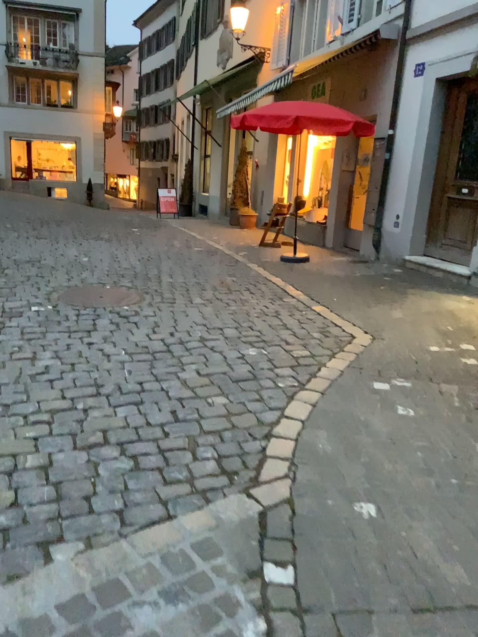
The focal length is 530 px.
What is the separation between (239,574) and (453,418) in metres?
1.72

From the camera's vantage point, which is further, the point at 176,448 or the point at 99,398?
the point at 99,398

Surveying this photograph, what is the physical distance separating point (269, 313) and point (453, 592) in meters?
3.20

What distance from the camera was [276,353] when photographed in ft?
12.6

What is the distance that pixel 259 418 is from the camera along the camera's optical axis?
9.47 feet

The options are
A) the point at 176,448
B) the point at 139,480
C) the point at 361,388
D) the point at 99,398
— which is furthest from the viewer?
the point at 361,388

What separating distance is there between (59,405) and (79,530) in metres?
1.02

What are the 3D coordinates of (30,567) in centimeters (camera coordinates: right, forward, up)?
(-68, 172, -83)

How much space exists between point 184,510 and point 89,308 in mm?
2773

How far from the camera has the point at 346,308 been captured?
498 centimetres

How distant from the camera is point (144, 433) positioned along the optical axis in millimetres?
2641

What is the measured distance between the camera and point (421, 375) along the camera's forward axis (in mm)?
3520

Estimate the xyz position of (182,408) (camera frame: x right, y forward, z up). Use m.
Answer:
(-0.31, 2.94, -0.54)

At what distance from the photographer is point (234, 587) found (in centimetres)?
171

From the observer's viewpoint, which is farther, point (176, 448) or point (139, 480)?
point (176, 448)

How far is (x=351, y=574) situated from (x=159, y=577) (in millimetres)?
640

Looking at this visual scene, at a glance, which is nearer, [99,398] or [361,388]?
[99,398]

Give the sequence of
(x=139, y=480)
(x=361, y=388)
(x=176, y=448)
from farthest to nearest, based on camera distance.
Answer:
(x=361, y=388), (x=176, y=448), (x=139, y=480)

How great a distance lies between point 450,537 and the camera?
6.53 feet

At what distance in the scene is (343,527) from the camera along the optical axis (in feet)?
6.61

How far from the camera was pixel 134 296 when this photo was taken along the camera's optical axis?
4945 millimetres

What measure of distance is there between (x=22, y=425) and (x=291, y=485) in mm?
1334

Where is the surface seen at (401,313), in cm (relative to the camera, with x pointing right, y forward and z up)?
(149, 484, -2)
